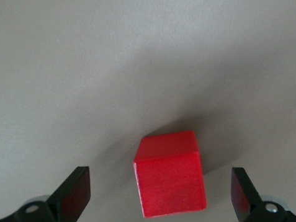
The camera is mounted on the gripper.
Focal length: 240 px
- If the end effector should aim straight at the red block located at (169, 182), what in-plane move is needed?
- Right by 0.6 cm and down by 0.8 cm.
